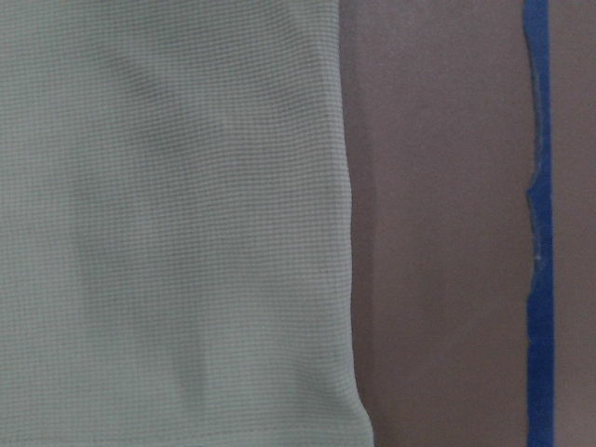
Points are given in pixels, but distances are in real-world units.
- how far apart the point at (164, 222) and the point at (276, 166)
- Approximately 2.0in.
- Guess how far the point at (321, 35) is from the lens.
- Around 6.7in.
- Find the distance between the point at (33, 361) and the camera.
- I'd estimate 6.8in.
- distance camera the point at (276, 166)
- Around 6.7in.
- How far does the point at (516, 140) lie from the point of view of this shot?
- Approximately 6.6in.
